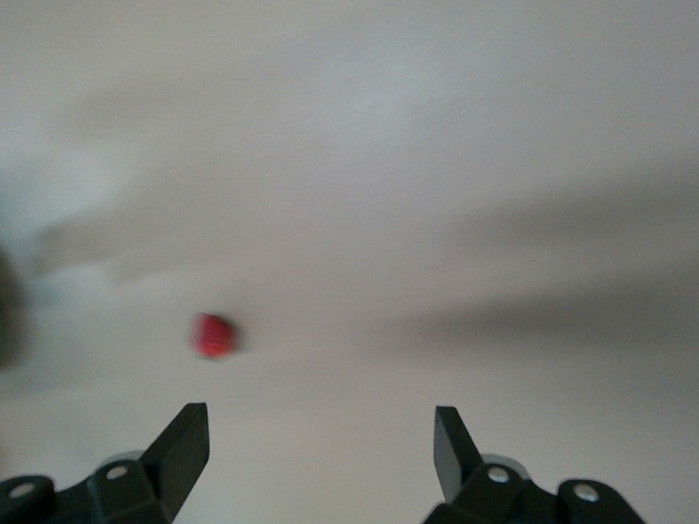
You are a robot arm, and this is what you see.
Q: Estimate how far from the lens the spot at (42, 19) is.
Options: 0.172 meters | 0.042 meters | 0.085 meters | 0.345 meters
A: 0.345 meters
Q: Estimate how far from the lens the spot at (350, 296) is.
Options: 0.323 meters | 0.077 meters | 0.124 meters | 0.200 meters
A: 0.323 meters
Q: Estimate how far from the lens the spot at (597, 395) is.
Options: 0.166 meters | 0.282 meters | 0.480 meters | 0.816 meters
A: 0.282 meters
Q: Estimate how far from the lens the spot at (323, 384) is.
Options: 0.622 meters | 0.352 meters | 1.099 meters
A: 0.352 meters
